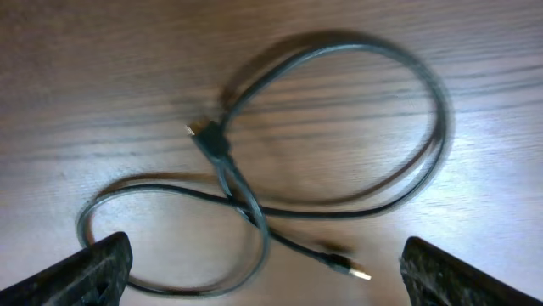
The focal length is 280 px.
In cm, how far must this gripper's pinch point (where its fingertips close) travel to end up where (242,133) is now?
8.9

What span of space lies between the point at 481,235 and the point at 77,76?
0.292 metres

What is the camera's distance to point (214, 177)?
0.615 feet

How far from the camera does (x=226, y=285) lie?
0.253 meters

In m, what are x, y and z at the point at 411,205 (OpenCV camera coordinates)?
(0.100, 0.037, 0.192)

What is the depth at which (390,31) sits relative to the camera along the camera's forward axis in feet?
0.442

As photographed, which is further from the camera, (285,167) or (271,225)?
(271,225)

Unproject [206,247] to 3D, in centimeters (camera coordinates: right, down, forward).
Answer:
(-5.2, 7.9, 22.7)

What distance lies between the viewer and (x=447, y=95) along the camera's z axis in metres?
0.150

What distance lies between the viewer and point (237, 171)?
0.182 metres

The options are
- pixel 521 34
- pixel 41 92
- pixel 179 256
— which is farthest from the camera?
pixel 179 256

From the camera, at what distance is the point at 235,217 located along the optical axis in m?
0.207

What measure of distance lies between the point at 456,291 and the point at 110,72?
178mm

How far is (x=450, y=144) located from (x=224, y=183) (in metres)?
0.145

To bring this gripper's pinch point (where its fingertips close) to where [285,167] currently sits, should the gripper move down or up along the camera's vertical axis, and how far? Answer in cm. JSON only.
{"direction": "up", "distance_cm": 2.5}

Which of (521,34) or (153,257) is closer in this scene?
(521,34)

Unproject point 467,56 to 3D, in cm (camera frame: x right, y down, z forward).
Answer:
(10.1, -4.9, 13.9)

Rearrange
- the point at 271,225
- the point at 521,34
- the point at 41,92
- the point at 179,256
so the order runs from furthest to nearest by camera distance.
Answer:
the point at 179,256, the point at 271,225, the point at 41,92, the point at 521,34

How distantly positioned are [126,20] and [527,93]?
215 mm

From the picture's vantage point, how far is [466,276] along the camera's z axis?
6.7cm

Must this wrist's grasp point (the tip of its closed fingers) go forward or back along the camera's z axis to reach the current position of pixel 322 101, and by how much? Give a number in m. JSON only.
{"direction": "forward", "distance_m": 0.061}

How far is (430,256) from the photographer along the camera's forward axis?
0.080 metres

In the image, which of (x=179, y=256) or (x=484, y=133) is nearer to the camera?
(x=484, y=133)

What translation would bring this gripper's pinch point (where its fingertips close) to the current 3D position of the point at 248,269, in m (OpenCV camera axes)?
(-0.018, 0.067, 0.144)

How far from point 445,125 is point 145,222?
21.8cm

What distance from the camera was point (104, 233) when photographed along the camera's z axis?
0.734 ft

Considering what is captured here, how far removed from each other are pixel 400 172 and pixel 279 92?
95mm
